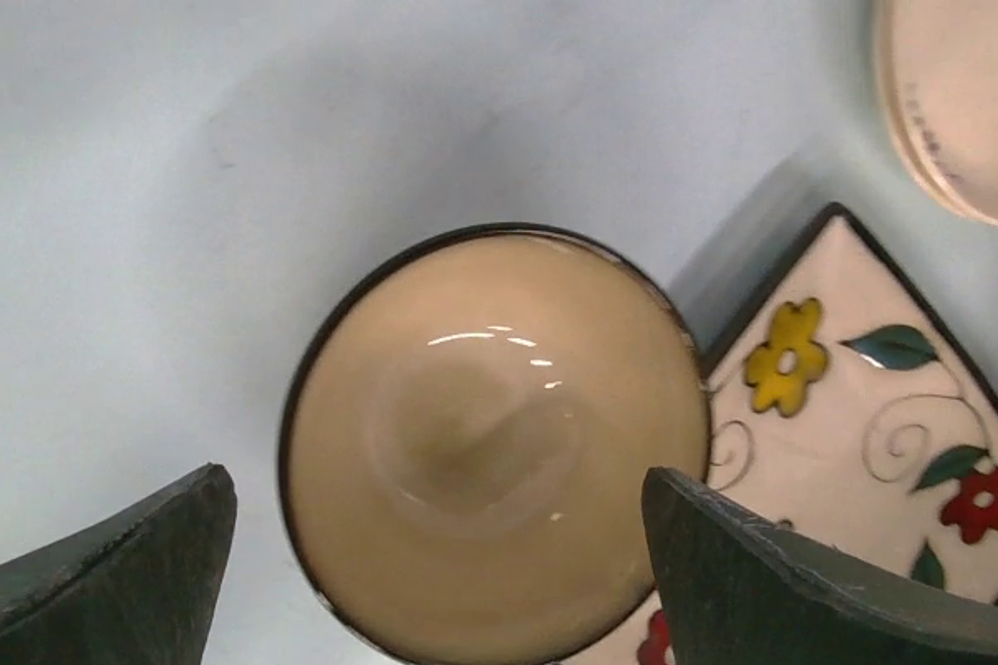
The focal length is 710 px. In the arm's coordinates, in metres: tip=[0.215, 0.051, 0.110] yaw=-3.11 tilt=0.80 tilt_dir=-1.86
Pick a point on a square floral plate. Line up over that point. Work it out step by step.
Square floral plate: pixel (869, 446)
Spot straight below the gripper: (358, 424)
Offset right in the image ≈ 0.228 m
Offset up in the image ≈ -0.026 m
Image right, in the arm's axes = (cos(yaw), sin(yaw)) = (cos(-3.11), sin(-3.11)) = (-1.000, -0.032)
Image up, in the arm's axes = (-sin(yaw), cos(yaw)) = (0.032, -1.000)
Move = offset right × image right + offset up × image up = 0.228 × (-1.000, -0.032) + (-0.026) × (0.032, -1.000) = (-0.229, 0.019) m
New position = tip + move = (0.215, 0.051) + (-0.229, 0.019) = (-0.014, 0.070) m
Distance to move = √((-0.229)² + 0.019²) = 0.230 m
Already lined up (within 0.02 m)? 0.230 ≥ 0.02, so no
